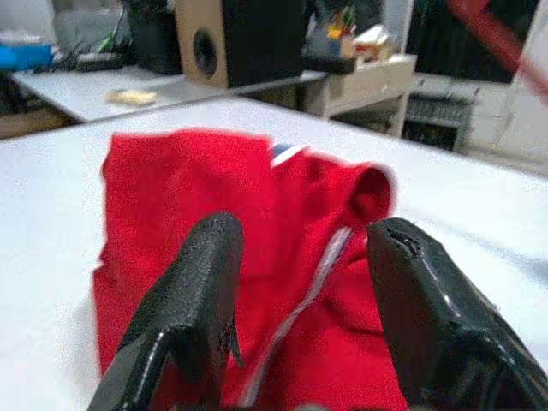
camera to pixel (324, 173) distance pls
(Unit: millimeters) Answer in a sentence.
From where the picture was taken, pixel (324, 173) is about 239 millimetres away.
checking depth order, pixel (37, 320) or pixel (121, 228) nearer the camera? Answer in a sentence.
Of pixel (121, 228) and pixel (37, 320), the one nearer the lens is pixel (121, 228).
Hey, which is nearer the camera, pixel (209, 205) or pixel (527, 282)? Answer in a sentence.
In the depth comparison of pixel (209, 205) and pixel (527, 282), the closer one is pixel (209, 205).
